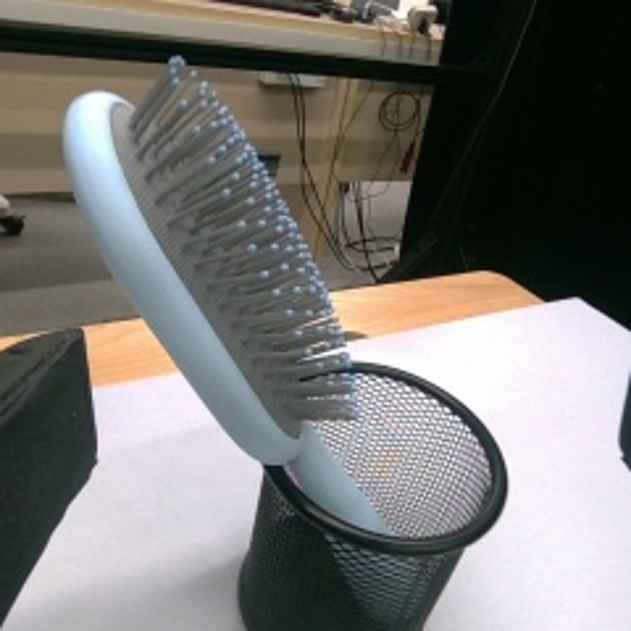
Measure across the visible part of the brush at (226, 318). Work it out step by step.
Physical span ~ 4.4 cm
Edge pixels: (169, 350), (316, 268)
Span in the image = sqrt((316 - 169)**2 + (350 - 268)**2) = 168 px
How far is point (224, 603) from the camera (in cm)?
24.3
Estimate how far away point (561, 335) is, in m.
0.491
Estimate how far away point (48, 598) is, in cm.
23.3
